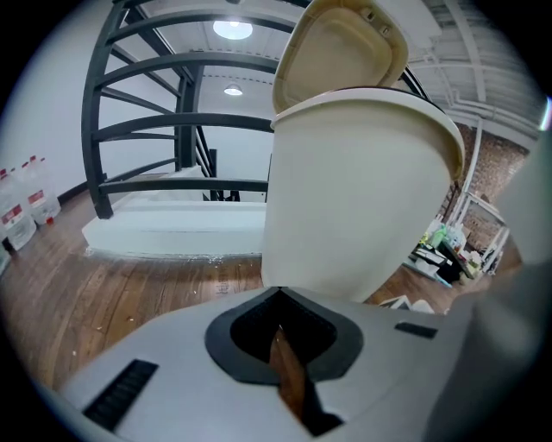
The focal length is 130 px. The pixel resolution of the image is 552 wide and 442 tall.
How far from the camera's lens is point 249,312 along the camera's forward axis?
0.225 ft

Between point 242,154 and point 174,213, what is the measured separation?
3227 mm

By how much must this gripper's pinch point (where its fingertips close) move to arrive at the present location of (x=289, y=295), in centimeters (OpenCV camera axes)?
(0.1, 0.3, -1.7)

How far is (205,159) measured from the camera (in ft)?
6.698

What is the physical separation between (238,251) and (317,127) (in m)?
0.398

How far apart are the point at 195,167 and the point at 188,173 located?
0.339 meters

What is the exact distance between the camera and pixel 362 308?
0.202 ft

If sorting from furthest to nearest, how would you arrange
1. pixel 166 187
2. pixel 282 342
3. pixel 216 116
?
pixel 166 187
pixel 216 116
pixel 282 342

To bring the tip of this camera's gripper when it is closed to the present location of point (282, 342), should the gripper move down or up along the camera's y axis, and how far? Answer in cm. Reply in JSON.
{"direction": "down", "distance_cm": 20.0}

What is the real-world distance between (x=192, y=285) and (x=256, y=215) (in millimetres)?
304

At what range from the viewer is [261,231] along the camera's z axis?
1.317 ft

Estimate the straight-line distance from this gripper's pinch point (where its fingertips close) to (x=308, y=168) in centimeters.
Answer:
11.6

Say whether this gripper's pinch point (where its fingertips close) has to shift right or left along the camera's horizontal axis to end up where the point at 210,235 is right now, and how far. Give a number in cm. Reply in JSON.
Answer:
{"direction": "left", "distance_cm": 20.8}

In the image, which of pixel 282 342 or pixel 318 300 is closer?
pixel 318 300

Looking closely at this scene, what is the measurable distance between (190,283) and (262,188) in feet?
1.124

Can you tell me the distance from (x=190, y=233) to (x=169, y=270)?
0.131 meters

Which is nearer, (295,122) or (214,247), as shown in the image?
(295,122)

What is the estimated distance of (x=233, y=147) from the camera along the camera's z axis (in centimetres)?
293.0

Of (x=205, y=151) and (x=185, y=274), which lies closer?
(x=185, y=274)

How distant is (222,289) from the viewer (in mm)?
301

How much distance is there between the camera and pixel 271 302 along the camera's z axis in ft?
0.300

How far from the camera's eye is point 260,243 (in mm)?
419

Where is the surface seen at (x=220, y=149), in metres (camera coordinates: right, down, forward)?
(-1.421, -1.819, 2.864)

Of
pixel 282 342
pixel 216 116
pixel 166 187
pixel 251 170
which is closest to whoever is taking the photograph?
pixel 282 342

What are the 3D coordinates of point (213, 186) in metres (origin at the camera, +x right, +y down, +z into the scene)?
(-0.182, -0.102, 0.345)

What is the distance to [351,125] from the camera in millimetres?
74

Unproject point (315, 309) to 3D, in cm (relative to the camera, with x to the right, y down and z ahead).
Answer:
(2.3, 5.3, 7.0)
